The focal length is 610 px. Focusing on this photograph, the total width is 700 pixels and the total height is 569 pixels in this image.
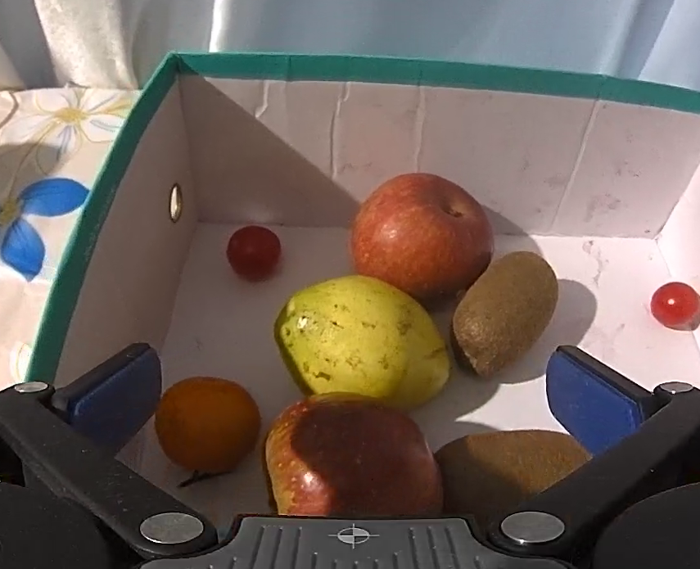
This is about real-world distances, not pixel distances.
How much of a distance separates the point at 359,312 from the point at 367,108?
0.103m

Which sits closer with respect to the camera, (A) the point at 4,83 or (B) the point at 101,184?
(B) the point at 101,184

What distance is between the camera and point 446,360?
9.94 inches

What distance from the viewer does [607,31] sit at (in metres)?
0.409

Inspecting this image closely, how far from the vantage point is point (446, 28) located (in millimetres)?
403

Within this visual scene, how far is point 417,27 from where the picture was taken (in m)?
0.398

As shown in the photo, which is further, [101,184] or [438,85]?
[438,85]

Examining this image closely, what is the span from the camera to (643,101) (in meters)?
0.270

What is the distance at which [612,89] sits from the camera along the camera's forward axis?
10.48 inches

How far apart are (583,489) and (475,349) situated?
0.610 feet

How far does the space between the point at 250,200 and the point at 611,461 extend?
26.8 centimetres

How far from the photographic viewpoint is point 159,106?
9.67 inches

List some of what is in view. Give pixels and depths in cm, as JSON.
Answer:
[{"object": "kiwi", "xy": [513, 467], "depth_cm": 21.2}, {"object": "yellow-green pear", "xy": [362, 334], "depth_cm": 22.7}, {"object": "dark red apple", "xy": [350, 456], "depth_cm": 18.1}, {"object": "box", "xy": [522, 81], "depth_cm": 26.5}]

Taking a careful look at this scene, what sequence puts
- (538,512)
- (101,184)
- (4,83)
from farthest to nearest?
1. (4,83)
2. (101,184)
3. (538,512)

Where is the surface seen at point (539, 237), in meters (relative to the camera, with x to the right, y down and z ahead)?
(0.109, -0.026, 0.341)

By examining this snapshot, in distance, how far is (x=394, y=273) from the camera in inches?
10.62

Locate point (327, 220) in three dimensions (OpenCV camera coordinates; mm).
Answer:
(-12, -35, 333)

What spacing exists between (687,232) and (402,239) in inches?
6.98
